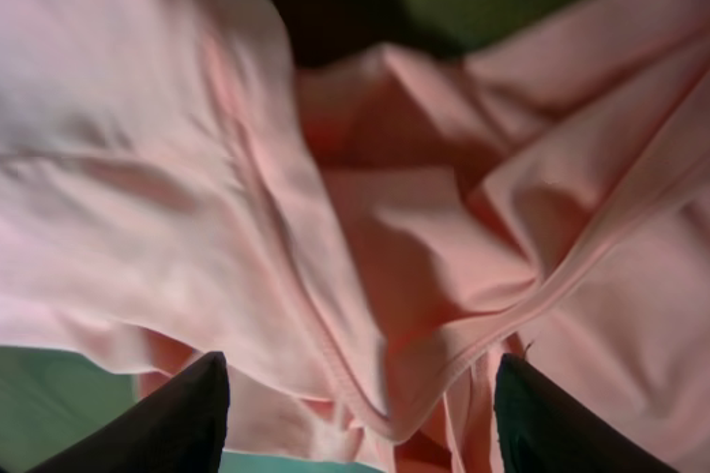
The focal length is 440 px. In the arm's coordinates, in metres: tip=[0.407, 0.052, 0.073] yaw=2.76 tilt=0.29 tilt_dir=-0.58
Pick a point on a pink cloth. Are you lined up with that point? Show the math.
Pink cloth: at (383, 211)
Going straight down, the gripper lands at: (397, 304)
Gap right in the picture ≈ -0.007 m
Gap up in the picture ≈ 0.024 m
Picture right, in the arm's axes = (cos(yaw), sin(yaw)) = (cos(2.76), sin(2.76)) = (-0.928, 0.372)
Picture up, in the arm's axes = (-sin(yaw), cos(yaw)) = (-0.372, -0.928)
Move = gap right · picture right + gap up · picture up = -0.007 · (-0.928, 0.372) + 0.024 · (-0.372, -0.928) = (-0.002, -0.025) m
New position = tip + move = (0.407, 0.052) + (-0.002, -0.025) = (0.405, 0.027) m
Distance to move = √((-0.002)² + (-0.025)²) = 0.025 m
Lined up (within 0.02 m)? 0.025 ≥ 0.02, so no
